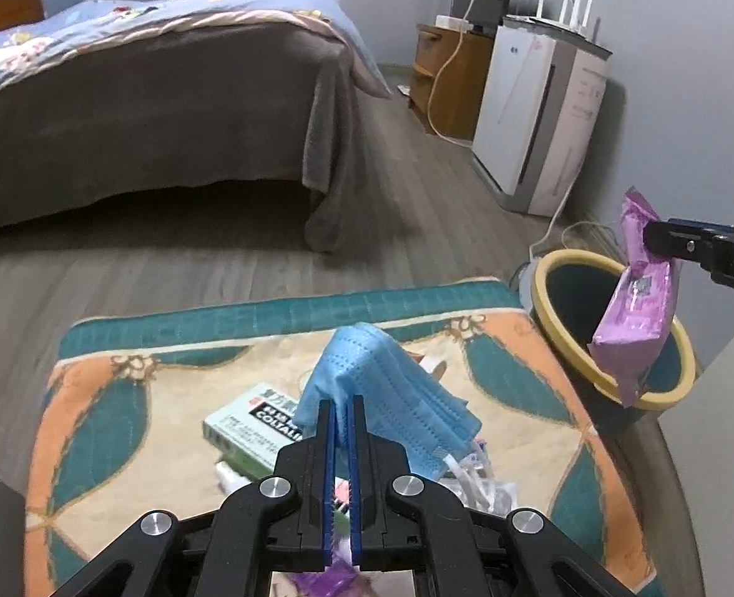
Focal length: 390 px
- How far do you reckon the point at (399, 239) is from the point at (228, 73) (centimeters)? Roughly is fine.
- 55 cm
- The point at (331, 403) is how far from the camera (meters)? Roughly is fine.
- That's 0.12 m.
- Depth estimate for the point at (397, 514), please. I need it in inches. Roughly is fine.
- Estimated at 3 in.
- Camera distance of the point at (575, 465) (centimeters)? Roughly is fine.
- Roughly 28 cm.
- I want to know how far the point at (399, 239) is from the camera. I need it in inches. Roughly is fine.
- I'd say 36 in.
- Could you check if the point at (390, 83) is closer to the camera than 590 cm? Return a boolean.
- True
